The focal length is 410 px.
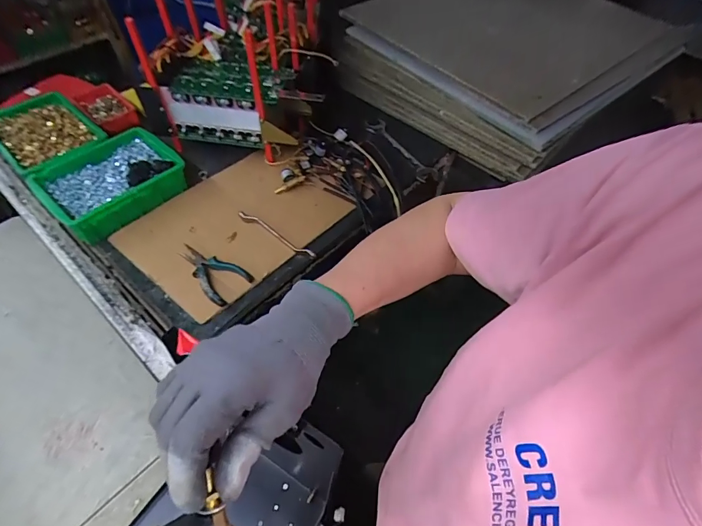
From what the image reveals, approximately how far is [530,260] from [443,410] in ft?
0.426

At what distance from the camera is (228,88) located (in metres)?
0.762

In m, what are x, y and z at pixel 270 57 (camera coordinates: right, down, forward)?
(-0.152, -0.387, 0.772)

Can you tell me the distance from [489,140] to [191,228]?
633 mm

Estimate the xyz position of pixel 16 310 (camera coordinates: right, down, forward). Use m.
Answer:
(-0.556, 0.079, 0.684)

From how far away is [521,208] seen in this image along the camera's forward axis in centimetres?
31.7

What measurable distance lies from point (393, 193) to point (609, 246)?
2.178 ft

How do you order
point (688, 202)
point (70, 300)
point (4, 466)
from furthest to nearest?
point (70, 300) > point (4, 466) > point (688, 202)

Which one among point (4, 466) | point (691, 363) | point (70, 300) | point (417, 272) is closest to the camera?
point (691, 363)

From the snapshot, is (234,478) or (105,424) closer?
(234,478)

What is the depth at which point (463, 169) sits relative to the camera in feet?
3.208

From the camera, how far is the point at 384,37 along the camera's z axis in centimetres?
82.5

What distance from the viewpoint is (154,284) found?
710 mm

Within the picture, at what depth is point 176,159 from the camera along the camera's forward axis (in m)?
0.794

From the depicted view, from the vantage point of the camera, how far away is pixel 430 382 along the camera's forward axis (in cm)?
140.6

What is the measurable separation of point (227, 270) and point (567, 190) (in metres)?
0.579

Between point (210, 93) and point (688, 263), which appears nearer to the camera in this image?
point (688, 263)

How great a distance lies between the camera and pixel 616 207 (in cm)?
23.5

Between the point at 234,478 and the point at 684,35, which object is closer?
the point at 234,478

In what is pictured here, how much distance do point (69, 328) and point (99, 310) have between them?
0.166ft

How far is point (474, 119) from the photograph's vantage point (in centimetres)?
84.4

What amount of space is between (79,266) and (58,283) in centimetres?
4.4

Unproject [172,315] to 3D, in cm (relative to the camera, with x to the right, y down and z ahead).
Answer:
(-29.7, 8.8, 68.3)
